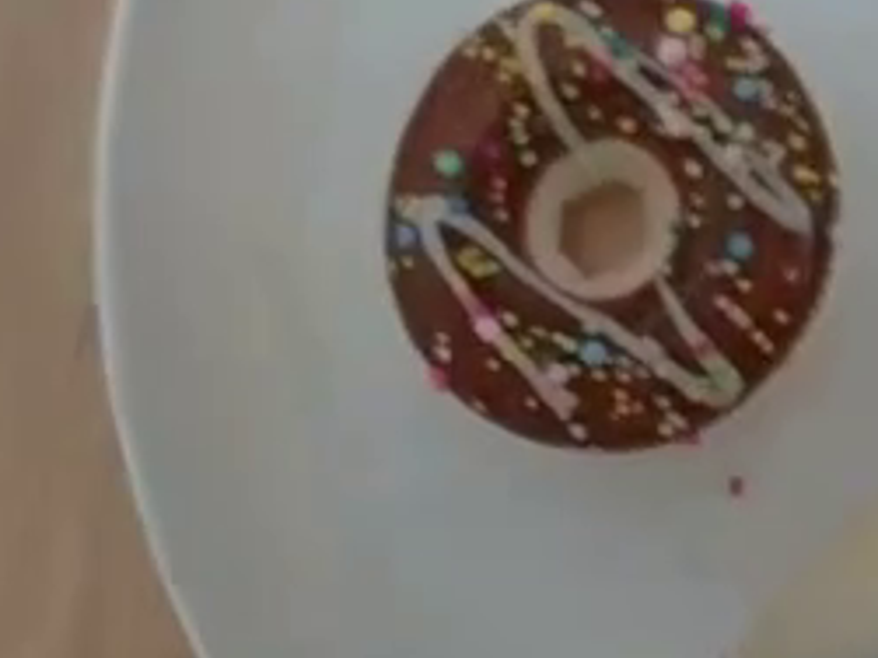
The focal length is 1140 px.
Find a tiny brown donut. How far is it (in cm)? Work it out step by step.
Position in the image: (613, 166)
Edge pixels: (390, 215), (837, 215)
Size in pixels = 837 − 390 = 447 px
Real size ≈ 4.4 cm
Distance = focal length × real size ÷ size in pixels = 1140 × 4.4 ÷ 447 = 11.2 cm
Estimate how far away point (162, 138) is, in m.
0.117
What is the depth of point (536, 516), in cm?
13.4
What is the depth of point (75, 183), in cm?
13.9
